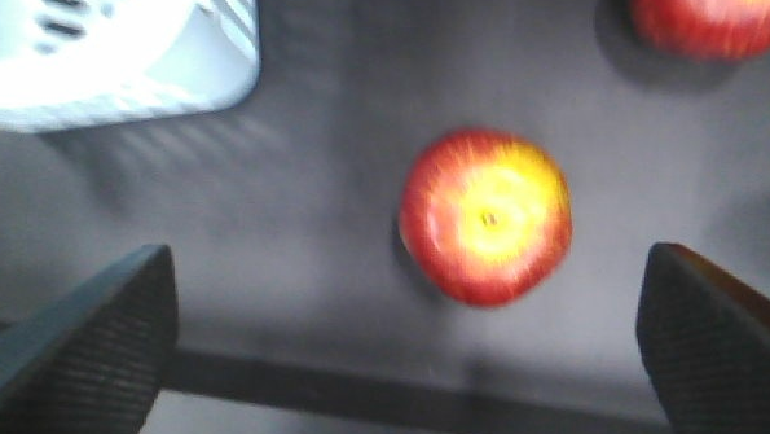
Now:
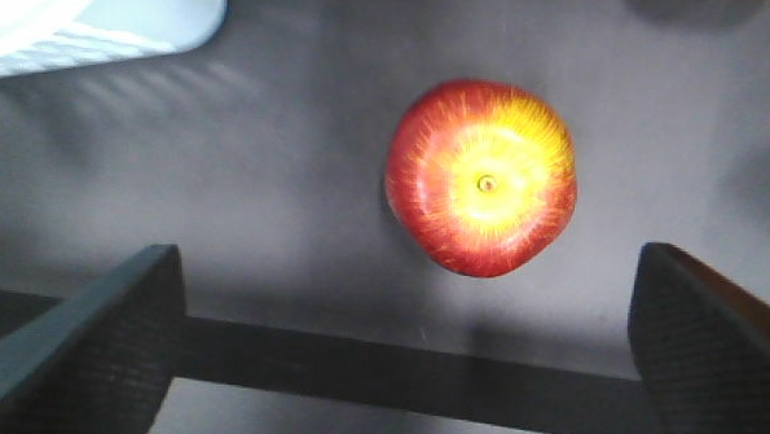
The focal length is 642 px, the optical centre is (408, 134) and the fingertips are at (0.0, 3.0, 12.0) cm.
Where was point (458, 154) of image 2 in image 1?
[466, 192]
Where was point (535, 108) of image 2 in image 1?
[533, 152]
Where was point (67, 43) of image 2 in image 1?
[126, 96]
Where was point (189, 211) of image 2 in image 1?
[213, 250]
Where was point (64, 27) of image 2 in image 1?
[131, 80]
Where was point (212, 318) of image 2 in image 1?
[227, 351]
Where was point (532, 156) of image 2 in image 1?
[531, 194]
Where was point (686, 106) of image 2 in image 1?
[671, 160]
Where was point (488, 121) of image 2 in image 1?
[492, 162]
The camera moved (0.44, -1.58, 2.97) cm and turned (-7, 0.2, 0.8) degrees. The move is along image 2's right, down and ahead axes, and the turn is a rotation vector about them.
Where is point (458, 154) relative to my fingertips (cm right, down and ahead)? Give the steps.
In image 1: (466, 192)
Lens distortion: small
With the camera's turn undone = (466, 192) rotated by (7, -0.2, -0.8) degrees = (464, 113)
Disparity in y = 113 - 154 = -41 px
Pixels from centre = 113 - 134 = -21 px
Depth = (focal length * move down - pixels from centre * move ahead) / disparity = (642 * (-1.58) - (-21) * 2.97) / (-41) = (-1014.36 - (-62.37)) / (-41) = -951.99 / (-41) = 23.2 cm
Right of the camera = (x - centre x) * depth / focal length = (458 - 408) * 23.2 / 642 = 1.8 cm
Down from the camera = (y - centre y) * depth / focal length = (154 - 134) * 23.2 / 642 = 0.7 cm
From the fingertips = (right, down, depth) - fingertips = (1.8, 0.7, 23.2) - (0.0, 3.0, 12.0) = (1.8, -2.3, 11.2) cm
Is that point where the fingertips would close? no
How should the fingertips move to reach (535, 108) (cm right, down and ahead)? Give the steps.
In image 1: (533, 152)
Lens distortion: small
With the camera's turn undone = (533, 152) rotated by (7, -0.2, -0.8) degrees = (531, 72)
Disparity in y = 72 - 108 = -36 px
Pixels from centre = 72 - 134 = -62 px
Depth = (focal length * move down - pixels from centre * move ahead) / disparity = (642 * (-1.58) - (-62) * 2.97) / (-36) = (-1014.36 - (-184.14)) / (-36) = -830.22 / (-36) = 23.1 cm
Right of the camera = (x - centre x) * depth / focal length = (535 - 408) * 23.1 / 642 = 4.6 cm
Down from the camera = (y - centre y) * depth / focal length = (108 - 134) * 23.1 / 642 = -0.9 cm
From the fingertips = (right, down, depth) - fingertips = (4.6, -0.9, 23.1) - (0.0, 3.0, 12.0) = (4.6, -3.9, 11.1) cm
Is that point where the fingertips would close? no
